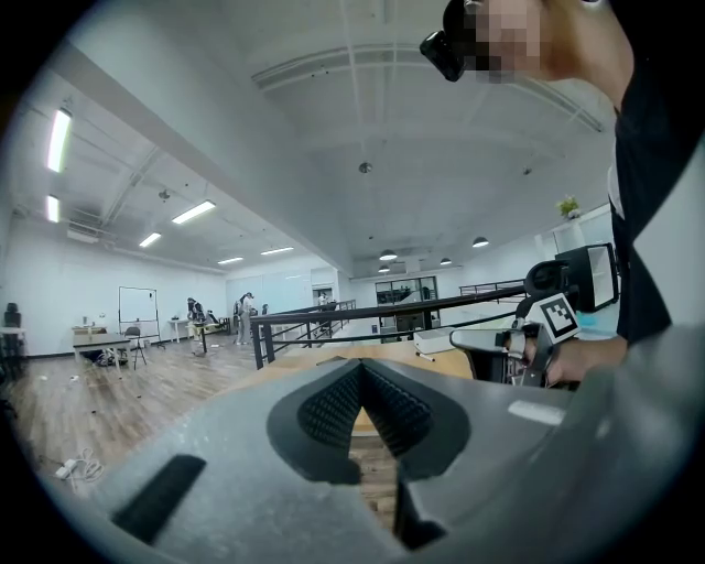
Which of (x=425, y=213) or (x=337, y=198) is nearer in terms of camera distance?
(x=337, y=198)

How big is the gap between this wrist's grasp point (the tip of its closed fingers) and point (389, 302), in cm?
747.2

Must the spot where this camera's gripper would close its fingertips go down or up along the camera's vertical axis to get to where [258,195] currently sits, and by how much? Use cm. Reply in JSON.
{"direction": "up", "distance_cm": 93.2}

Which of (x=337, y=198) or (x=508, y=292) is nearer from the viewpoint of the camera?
(x=508, y=292)

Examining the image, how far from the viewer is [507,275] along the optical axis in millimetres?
5164

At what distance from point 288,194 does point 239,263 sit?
17.786ft

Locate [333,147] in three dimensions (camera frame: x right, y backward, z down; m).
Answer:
(-0.444, -2.526, -2.377)

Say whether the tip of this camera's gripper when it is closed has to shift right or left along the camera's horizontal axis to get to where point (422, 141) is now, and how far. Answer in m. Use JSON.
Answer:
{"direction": "right", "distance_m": 1.203}

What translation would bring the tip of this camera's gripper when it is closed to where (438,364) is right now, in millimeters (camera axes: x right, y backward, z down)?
(366, -566, 341)

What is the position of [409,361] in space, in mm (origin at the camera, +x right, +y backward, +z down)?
(257, -767, 418)

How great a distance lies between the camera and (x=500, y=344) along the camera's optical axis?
7.10 inches

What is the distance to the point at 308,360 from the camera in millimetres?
939

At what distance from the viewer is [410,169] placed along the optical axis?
325.8 centimetres

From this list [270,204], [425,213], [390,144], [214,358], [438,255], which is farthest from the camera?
[438,255]

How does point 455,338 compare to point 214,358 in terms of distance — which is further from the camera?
point 214,358

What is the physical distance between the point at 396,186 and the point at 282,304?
17.526ft

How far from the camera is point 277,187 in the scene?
185.2cm

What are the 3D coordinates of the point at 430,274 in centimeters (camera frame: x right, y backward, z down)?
(337.1, -742.1, -18.5)

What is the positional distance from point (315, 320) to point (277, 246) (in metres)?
5.234

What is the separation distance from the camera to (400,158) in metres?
2.923

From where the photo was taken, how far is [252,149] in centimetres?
130.0

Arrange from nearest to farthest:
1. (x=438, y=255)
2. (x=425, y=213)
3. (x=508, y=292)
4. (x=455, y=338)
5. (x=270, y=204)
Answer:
1. (x=455, y=338)
2. (x=508, y=292)
3. (x=270, y=204)
4. (x=425, y=213)
5. (x=438, y=255)

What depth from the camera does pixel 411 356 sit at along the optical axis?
2.764 ft

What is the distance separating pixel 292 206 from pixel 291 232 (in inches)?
16.28

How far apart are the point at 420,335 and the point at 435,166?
388.4cm

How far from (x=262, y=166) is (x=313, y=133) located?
1.353m

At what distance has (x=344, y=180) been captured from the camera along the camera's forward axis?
3.479 m
